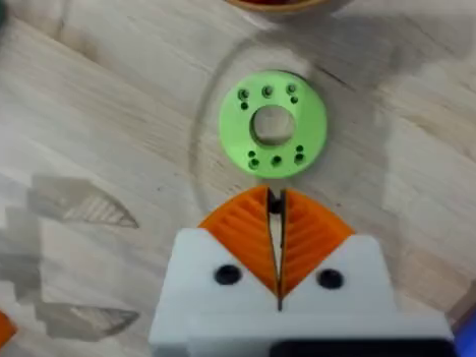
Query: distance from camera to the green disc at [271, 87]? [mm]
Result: about 297 mm
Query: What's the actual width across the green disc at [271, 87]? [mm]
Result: about 86 mm
